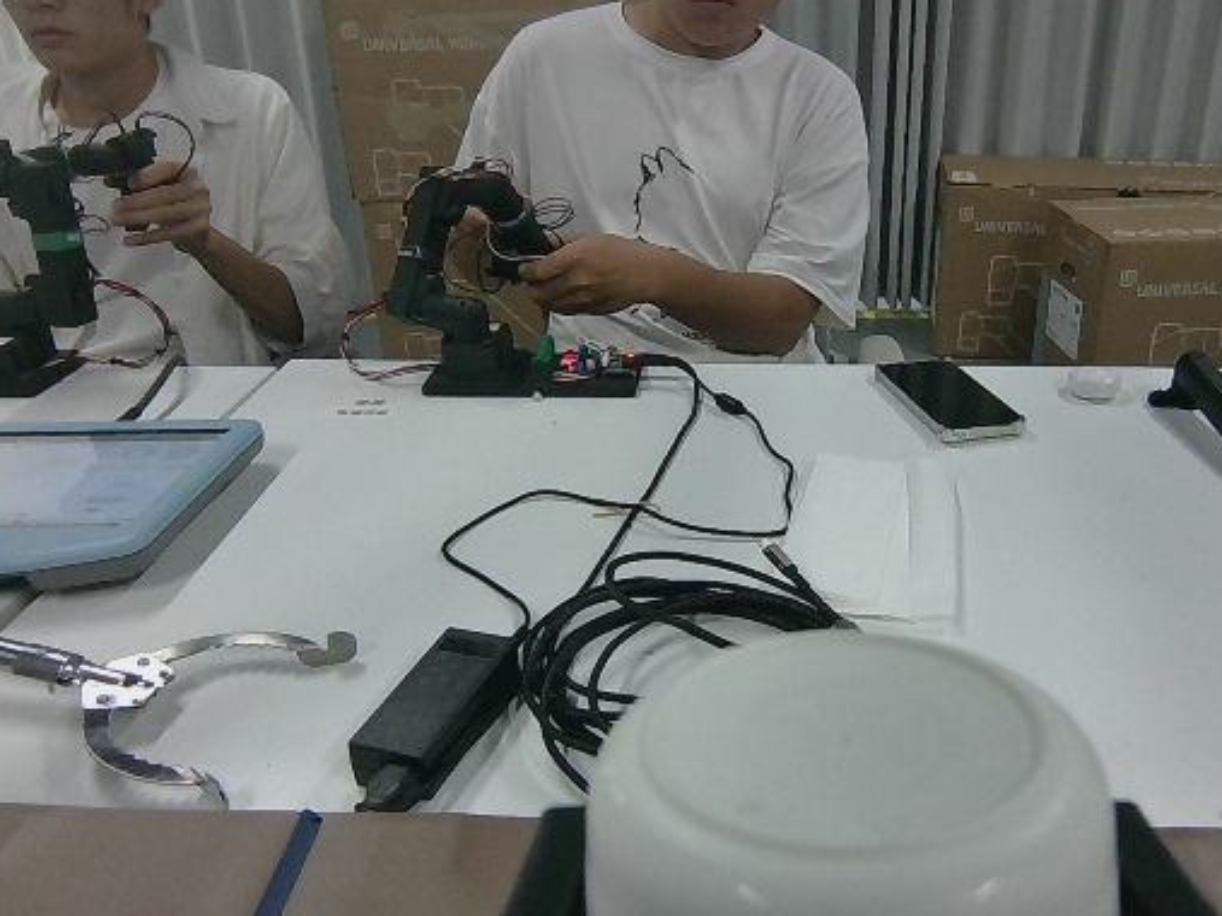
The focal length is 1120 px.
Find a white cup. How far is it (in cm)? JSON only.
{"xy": [854, 828], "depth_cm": 10.9}
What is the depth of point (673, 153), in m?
1.379
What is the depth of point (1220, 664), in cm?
67.6
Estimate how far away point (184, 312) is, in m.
1.357
